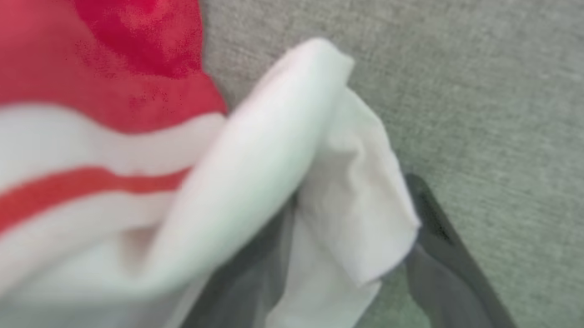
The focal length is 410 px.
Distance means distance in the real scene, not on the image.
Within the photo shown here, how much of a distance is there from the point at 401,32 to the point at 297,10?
23 mm

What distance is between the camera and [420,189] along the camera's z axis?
0.086 m

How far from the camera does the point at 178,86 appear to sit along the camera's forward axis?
8.9 cm

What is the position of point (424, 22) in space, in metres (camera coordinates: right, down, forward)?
(0.028, -0.030, 0.084)

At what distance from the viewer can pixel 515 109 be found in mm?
85

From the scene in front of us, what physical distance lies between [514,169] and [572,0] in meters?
0.040

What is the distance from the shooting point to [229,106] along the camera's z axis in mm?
88

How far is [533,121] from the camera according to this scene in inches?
3.35

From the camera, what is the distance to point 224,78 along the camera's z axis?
0.287 ft

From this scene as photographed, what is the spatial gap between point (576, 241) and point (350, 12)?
2.92 inches

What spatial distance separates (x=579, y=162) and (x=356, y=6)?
0.203 feet

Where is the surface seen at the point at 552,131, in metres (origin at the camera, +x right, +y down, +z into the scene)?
(0.059, -0.008, 0.085)

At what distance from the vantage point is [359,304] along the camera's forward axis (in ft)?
0.309

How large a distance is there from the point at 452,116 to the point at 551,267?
44 mm

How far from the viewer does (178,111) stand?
90 millimetres

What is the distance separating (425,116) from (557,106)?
0.101ft

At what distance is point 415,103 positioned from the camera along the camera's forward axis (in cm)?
8.6

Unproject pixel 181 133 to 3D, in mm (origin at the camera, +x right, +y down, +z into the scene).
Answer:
(-23, -7, 90)
